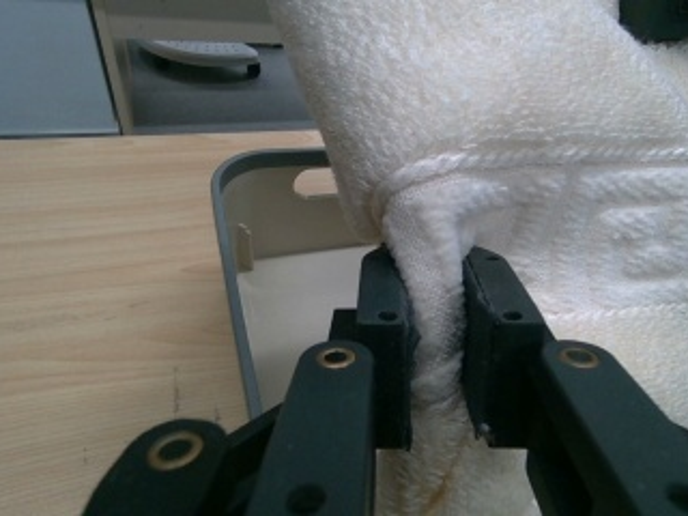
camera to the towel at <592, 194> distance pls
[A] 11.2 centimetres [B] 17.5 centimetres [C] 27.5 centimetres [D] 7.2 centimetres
[A] 11.2 centimetres
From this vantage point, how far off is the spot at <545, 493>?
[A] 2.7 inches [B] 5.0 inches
[A] 2.7 inches
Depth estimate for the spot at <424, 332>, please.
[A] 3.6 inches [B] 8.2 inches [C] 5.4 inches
[A] 3.6 inches
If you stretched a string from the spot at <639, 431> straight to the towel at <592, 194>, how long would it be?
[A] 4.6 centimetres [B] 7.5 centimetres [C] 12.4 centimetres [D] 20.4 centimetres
[B] 7.5 centimetres
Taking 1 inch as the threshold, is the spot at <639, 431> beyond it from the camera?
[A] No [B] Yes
[B] Yes
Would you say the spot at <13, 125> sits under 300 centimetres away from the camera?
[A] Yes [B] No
[A] Yes
